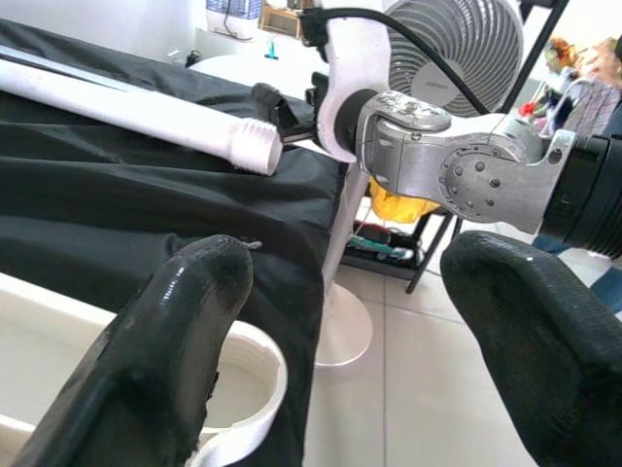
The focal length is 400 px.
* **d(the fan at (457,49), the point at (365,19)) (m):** 0.25
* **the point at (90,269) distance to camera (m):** 0.21
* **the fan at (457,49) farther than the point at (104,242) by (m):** 0.22
